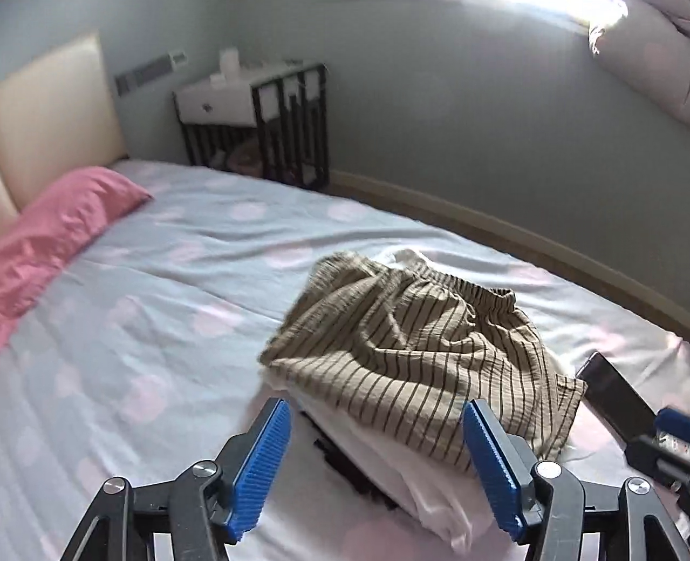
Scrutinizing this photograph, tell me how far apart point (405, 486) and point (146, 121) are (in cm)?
136.6

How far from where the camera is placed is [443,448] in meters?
0.236

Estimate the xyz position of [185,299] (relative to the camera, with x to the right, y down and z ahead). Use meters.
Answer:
(-0.237, 0.023, 0.452)

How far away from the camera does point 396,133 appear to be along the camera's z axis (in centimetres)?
117.7

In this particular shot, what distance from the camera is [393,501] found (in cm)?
25.8

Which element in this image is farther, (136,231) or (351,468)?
(136,231)

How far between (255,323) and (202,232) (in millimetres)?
247

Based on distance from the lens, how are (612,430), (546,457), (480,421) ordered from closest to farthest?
(480,421) → (546,457) → (612,430)

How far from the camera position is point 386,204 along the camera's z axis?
1.367 meters

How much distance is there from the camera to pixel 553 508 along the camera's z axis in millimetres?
52

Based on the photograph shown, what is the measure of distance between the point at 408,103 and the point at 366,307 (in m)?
1.014

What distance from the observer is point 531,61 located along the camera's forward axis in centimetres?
74.1

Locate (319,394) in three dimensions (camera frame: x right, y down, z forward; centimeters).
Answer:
(-2.4, 10.1, 28.3)

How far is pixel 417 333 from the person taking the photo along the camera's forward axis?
1.043 ft

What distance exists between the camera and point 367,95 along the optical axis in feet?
3.645

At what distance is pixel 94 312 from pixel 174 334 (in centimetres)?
20.1

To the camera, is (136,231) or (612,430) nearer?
(612,430)

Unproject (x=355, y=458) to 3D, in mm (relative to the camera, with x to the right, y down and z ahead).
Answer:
(7, 154, 259)

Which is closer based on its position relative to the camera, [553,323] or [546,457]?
[546,457]

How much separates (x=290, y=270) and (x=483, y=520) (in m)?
0.400

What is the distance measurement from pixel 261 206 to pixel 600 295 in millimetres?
1246

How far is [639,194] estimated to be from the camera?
79.1cm

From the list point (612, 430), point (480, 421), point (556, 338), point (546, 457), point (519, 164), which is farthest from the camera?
point (519, 164)
